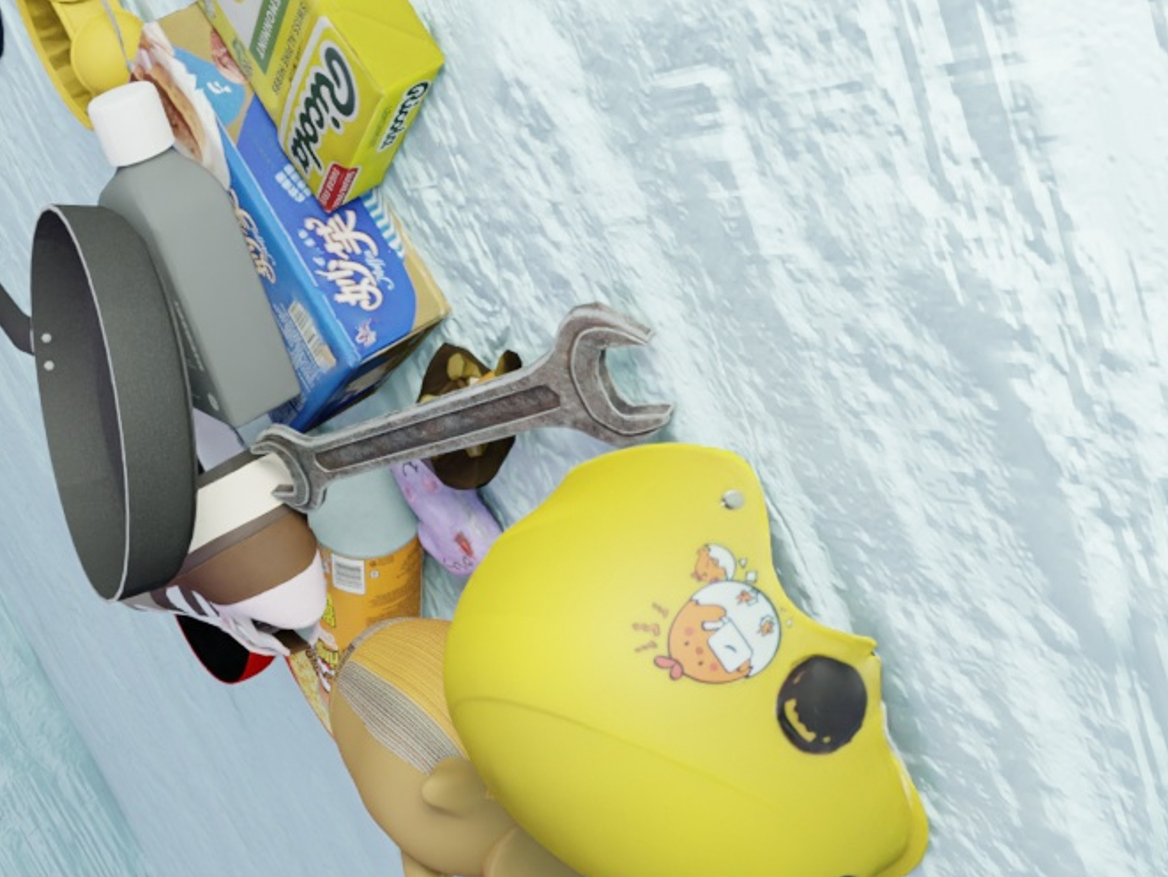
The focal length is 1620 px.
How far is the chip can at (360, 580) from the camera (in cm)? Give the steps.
Edges: (327, 487), (336, 669)
Physical span across the line of sight ≈ 12.0 cm
Span in the image = √((336 − 327)² + (669 − 487)²) = 182 px
Depth = focal length × physical span / span in the image = 1620 × 12.0 / 182 = 106.8 cm
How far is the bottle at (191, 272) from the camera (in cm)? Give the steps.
Edges: (112, 89), (267, 416)
Physical span across the line of sight ≈ 19.0 cm
Span in the image = √((267 − 112)² + (416 − 89)²) = 362 px
Depth = focal length × physical span / span in the image = 1620 × 19.0 / 362 = 85.0 cm
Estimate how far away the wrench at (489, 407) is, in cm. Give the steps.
Edges: (253, 450), (650, 330)
Physical span across the line of sight ≈ 19.9 cm
Span in the image = √((650 − 253)² + (450 − 330)²) = 415 px
Depth = focal length × physical span / span in the image = 1620 × 19.9 / 415 = 77.7 cm
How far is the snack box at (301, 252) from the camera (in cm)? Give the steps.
Edges: (192, 4), (355, 405)
Physical span across the line of sight ≈ 23.8 cm
Span in the image = √((355 − 192)² + (405 − 4)²) = 433 px
Depth = focal length × physical span / span in the image = 1620 × 23.8 / 433 = 89.0 cm
